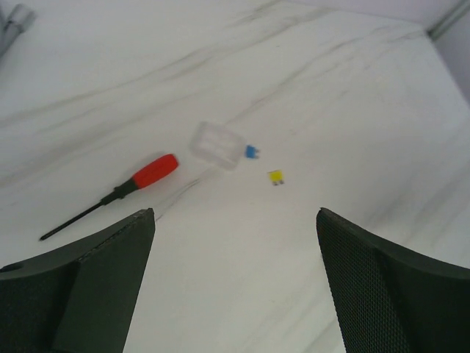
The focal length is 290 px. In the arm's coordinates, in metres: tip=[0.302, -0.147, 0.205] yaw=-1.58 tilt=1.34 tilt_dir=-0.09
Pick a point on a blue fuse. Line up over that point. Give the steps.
Blue fuse: pixel (252, 152)
Spot straight below the gripper: (174, 267)
Gap right in the picture ≈ 0.096 m
Gap up in the picture ≈ 0.162 m
Picture right, in the arm's axes = (cos(yaw), sin(yaw)) = (cos(-1.58), sin(-1.58)) = (-0.009, -1.000)
Picture up, in the arm's axes = (-sin(yaw), cos(yaw)) = (1.000, -0.009)
Move = gap right × picture right + gap up × picture up = 0.096 × (-0.009, -1.000) + 0.162 × (1.000, -0.009) = (0.161, -0.097) m
Goal = tip + move = (0.302, -0.147) + (0.161, -0.097) = (0.463, -0.244) m
Length of the move = √(0.161² + (-0.097)²) = 0.188 m
Lined up before the move (within 0.02 m)? 0.188 ≥ 0.02, so no
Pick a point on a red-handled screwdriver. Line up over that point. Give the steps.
Red-handled screwdriver: pixel (156, 170)
Spot straight below the gripper: (174, 267)
Gap right in the picture ≈ -0.034 m
Gap up in the picture ≈ 0.105 m
Picture right, in the arm's axes = (cos(yaw), sin(yaw)) = (cos(-1.58), sin(-1.58)) = (-0.009, -1.000)
Picture up, in the arm's axes = (-sin(yaw), cos(yaw)) = (1.000, -0.009)
Move = gap right × picture right + gap up × picture up = -0.034 × (-0.009, -1.000) + 0.105 × (1.000, -0.009) = (0.105, 0.033) m
Goal = tip + move = (0.302, -0.147) + (0.105, 0.033) = (0.407, -0.114) m
Length of the move = √(0.105² + 0.033²) = 0.110 m
Lined up before the move (within 0.02 m)? 0.110 ≥ 0.02, so no
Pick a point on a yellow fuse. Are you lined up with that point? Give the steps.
Yellow fuse: pixel (276, 178)
Spot straight below the gripper: (174, 267)
Gap right in the picture ≈ 0.131 m
Gap up in the picture ≈ 0.126 m
Picture right, in the arm's axes = (cos(yaw), sin(yaw)) = (cos(-1.58), sin(-1.58)) = (-0.009, -1.000)
Picture up, in the arm's axes = (-sin(yaw), cos(yaw)) = (1.000, -0.009)
Move = gap right × picture right + gap up × picture up = 0.131 × (-0.009, -1.000) + 0.126 × (1.000, -0.009) = (0.125, -0.132) m
Goal = tip + move = (0.302, -0.147) + (0.125, -0.132) = (0.427, -0.279) m
Length of the move = √(0.125² + (-0.132)²) = 0.182 m
Lined up (within 0.02 m)? 0.182 ≥ 0.02, so no
